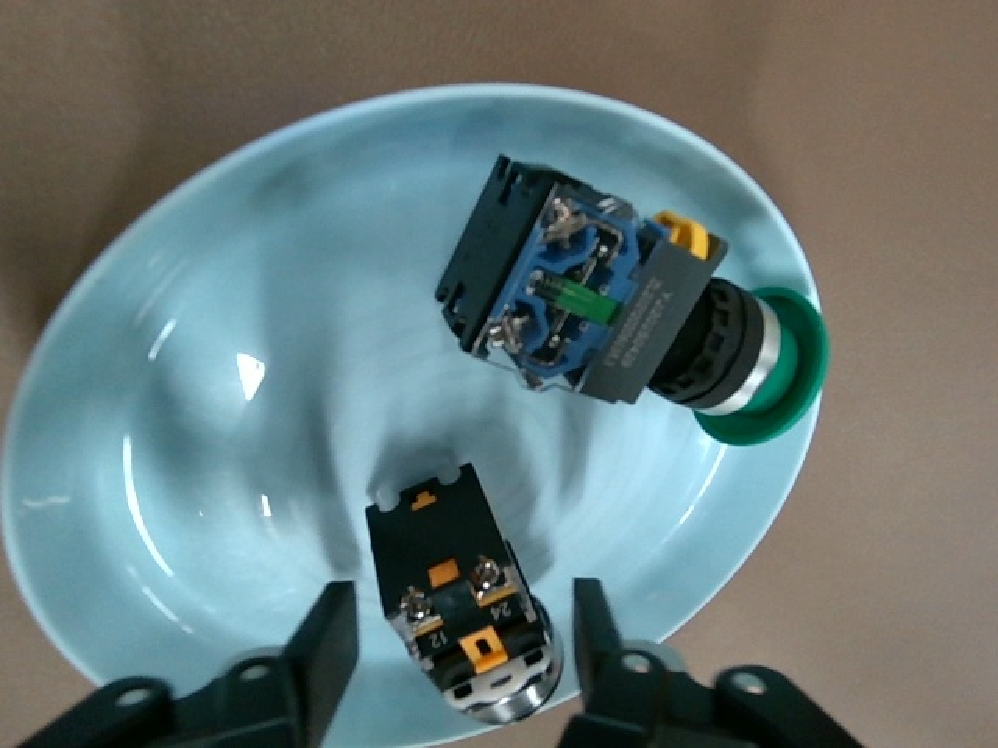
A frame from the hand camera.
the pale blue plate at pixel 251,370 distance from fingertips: 8.6 cm.
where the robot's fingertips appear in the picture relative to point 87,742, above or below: Above.
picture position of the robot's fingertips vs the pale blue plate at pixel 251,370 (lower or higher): Lower.
